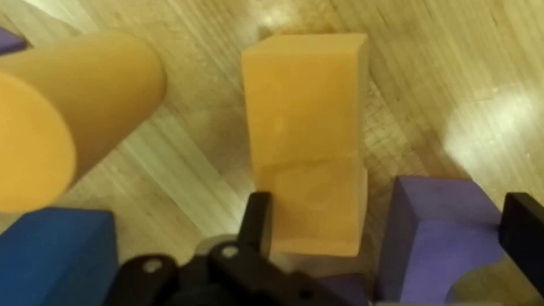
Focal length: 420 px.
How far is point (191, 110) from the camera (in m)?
0.18
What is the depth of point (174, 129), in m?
0.18
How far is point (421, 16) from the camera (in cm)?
16.7
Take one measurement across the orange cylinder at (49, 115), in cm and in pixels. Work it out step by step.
Actual size ~ 3.9 cm
Edge pixels: (33, 49), (67, 188)
Size in the image = sqrt((67 - 33)**2 + (188 - 49)**2) = 143 px
